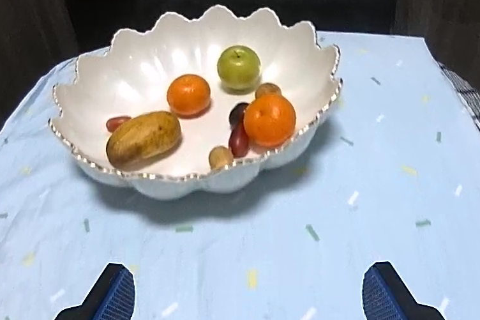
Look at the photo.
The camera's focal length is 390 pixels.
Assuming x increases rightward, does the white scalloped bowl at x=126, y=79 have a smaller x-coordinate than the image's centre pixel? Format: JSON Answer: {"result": "yes"}
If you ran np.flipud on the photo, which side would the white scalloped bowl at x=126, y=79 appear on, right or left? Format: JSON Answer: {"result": "left"}
